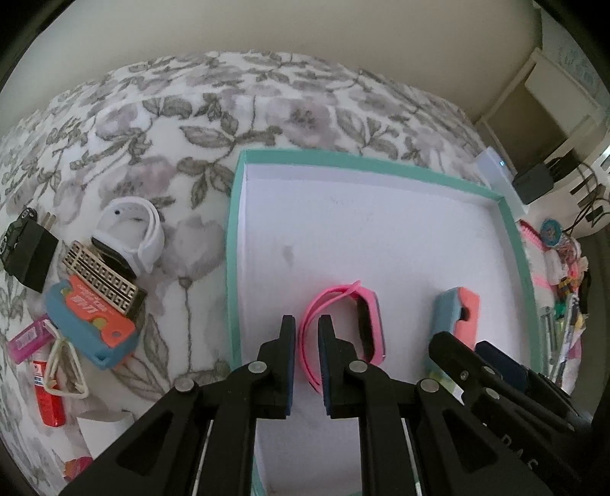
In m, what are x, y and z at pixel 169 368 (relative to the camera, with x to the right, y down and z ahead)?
(-0.082, 0.064, 0.115)

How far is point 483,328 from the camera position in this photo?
0.163m

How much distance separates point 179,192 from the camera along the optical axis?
152mm

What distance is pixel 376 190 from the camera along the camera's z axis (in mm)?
182

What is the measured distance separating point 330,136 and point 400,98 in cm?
18.5

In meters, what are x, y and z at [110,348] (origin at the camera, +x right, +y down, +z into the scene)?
(-0.100, 0.045, 0.084)

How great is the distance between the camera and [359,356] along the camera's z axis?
0.438 feet

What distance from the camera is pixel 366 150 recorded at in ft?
0.666

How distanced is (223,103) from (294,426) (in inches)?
10.56

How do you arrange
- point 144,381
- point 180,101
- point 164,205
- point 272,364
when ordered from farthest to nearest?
1. point 180,101
2. point 164,205
3. point 144,381
4. point 272,364

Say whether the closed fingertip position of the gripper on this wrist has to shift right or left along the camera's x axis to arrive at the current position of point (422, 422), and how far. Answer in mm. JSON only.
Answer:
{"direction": "right", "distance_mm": 36}

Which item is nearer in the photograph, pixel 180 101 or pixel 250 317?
pixel 250 317

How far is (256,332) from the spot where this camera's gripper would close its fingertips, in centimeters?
2.8

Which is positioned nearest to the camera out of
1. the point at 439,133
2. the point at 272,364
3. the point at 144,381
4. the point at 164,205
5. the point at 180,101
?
the point at 272,364

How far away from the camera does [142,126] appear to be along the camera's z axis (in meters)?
0.165

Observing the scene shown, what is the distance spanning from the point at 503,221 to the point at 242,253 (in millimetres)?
287

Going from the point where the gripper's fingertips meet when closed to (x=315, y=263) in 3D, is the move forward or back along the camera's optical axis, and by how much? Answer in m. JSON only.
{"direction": "forward", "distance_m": 0.021}

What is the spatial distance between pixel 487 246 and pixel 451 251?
7.1 cm

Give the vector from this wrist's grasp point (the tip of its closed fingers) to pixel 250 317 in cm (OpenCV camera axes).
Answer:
(-3.1, -0.2, 0.2)

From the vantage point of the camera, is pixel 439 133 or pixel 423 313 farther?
pixel 439 133

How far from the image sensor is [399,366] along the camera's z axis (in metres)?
0.139

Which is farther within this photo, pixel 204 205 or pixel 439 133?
pixel 439 133

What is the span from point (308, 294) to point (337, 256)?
33mm

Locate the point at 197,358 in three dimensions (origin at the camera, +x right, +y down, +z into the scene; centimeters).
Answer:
(-6.3, 5.7, 12.1)

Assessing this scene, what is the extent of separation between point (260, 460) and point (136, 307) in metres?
0.122

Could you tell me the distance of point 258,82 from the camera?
0.701 ft

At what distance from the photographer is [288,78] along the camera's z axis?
22.6 cm
